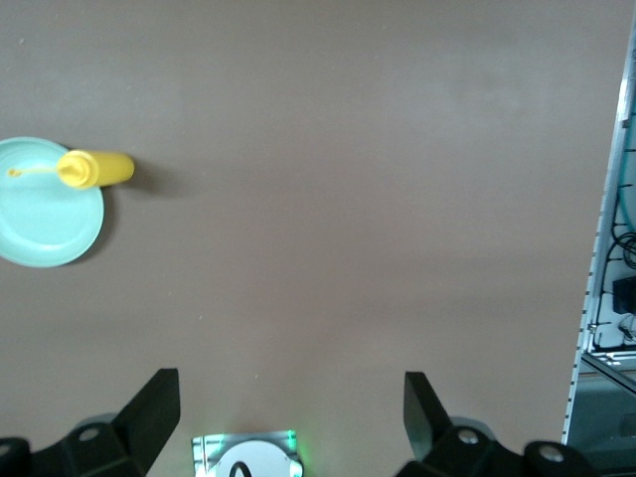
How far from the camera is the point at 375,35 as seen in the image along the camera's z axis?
609mm

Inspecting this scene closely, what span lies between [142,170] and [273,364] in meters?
0.406

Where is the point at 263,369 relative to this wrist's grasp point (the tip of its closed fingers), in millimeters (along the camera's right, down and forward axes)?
(-94, 178, 545)

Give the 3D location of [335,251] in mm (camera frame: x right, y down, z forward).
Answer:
(26, 21, 676)

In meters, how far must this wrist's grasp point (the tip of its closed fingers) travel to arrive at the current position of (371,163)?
0.531

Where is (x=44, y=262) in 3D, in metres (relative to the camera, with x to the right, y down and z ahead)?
(-0.442, 0.036, 0.609)

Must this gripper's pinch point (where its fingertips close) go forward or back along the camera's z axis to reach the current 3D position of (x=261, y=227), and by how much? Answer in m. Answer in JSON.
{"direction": "forward", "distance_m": 0.489}

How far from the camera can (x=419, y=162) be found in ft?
2.162

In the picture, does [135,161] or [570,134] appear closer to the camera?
[135,161]

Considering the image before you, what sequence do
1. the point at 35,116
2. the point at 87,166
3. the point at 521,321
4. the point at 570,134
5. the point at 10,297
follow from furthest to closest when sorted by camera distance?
the point at 521,321, the point at 570,134, the point at 10,297, the point at 35,116, the point at 87,166

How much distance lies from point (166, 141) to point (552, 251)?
2.341 ft

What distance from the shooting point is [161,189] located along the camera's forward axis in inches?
24.53

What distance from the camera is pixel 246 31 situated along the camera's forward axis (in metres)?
0.588

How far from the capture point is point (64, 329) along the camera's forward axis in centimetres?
65.7

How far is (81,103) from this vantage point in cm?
58.6

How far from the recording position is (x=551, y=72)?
651mm

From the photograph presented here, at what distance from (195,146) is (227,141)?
5.1 cm

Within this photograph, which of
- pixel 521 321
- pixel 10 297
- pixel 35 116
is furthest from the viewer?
pixel 521 321

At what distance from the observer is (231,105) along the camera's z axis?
0.608 metres

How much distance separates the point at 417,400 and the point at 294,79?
0.579 metres

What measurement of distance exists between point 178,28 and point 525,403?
0.941 m

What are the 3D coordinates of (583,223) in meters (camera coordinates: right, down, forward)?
(0.494, -0.032, 0.716)

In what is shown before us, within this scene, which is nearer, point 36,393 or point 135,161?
point 135,161

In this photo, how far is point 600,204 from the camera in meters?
0.711

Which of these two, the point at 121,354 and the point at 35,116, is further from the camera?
the point at 121,354

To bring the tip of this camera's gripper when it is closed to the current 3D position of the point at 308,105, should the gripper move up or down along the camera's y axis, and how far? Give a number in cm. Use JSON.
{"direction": "up", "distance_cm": 27.7}

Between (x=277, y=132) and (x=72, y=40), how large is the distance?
33.0 centimetres
